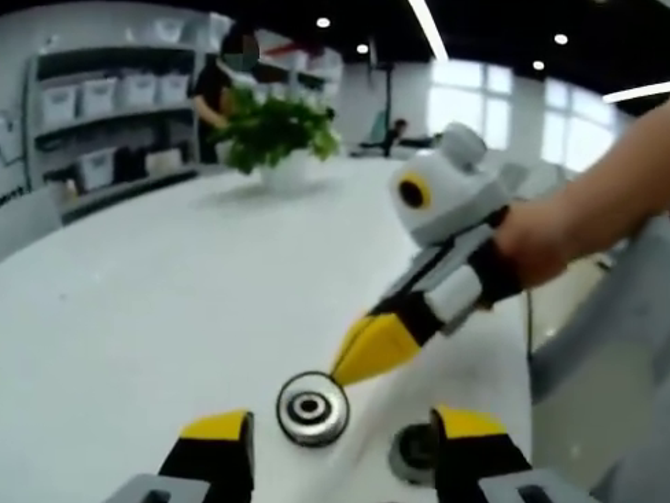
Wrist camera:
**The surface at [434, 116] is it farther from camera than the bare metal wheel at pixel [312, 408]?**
yes

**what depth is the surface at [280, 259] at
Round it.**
42 centimetres

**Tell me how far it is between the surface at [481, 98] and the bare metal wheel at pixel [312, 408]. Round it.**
521 centimetres

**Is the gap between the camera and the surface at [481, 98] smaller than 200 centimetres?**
no

